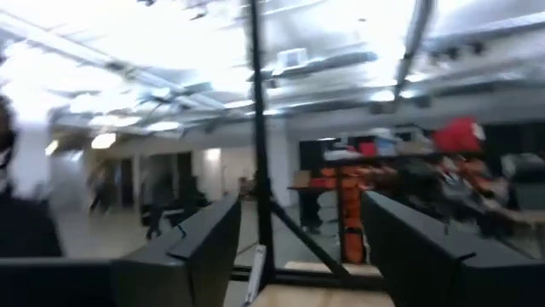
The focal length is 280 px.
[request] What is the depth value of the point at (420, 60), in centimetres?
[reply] 379.3
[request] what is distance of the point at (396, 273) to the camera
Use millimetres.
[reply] 81
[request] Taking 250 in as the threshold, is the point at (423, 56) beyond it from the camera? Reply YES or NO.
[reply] NO
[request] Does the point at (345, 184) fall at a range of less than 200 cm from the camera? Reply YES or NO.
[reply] NO
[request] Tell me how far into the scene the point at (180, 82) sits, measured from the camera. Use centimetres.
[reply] 432.7
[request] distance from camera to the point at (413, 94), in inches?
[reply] 167.2
